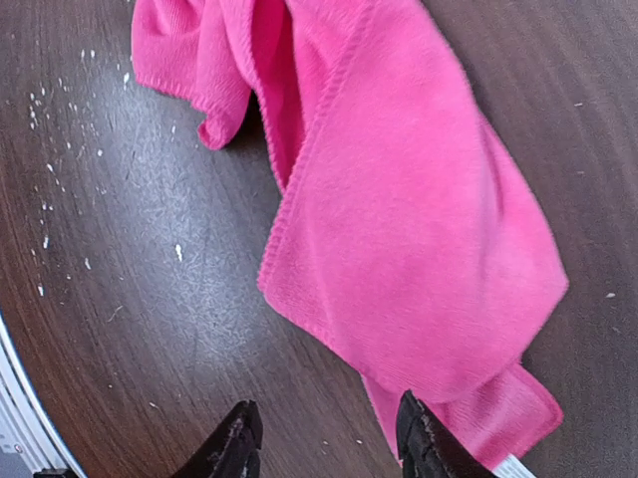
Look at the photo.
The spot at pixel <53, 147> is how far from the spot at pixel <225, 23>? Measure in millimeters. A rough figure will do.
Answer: 136
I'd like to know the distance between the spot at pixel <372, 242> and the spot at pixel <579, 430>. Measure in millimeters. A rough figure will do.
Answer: 186
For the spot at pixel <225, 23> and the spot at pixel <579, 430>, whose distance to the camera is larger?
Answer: spot at pixel <579, 430>
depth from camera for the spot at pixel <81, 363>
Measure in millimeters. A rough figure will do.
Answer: 164
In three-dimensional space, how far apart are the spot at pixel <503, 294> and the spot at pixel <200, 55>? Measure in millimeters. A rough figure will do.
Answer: 163
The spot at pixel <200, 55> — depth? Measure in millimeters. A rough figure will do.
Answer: 128
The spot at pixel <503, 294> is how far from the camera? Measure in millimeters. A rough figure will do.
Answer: 121
